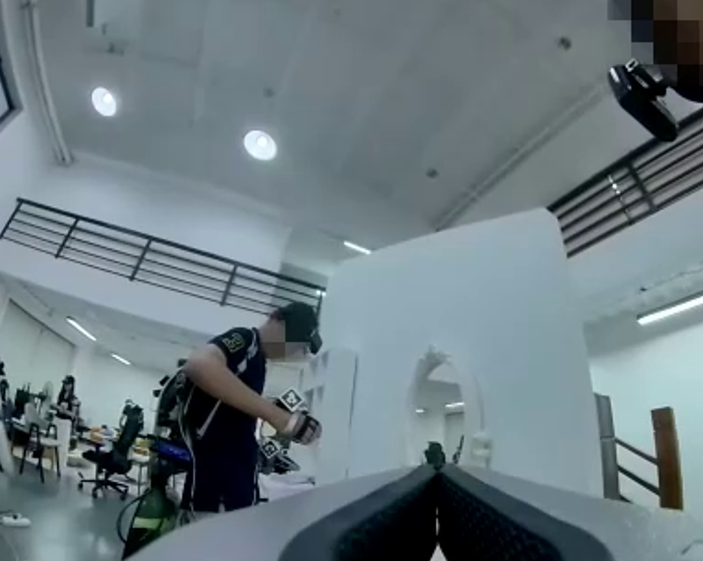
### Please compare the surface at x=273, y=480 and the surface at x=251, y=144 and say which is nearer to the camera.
The surface at x=273, y=480

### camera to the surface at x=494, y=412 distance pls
0.88 m

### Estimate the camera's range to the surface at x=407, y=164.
5.55 m

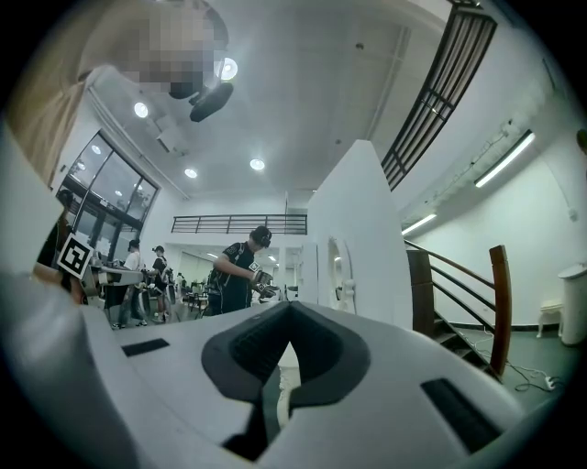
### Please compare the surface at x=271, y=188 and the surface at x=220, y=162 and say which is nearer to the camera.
The surface at x=220, y=162

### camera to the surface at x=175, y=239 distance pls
5.66 m

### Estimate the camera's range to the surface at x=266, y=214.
5.69 m

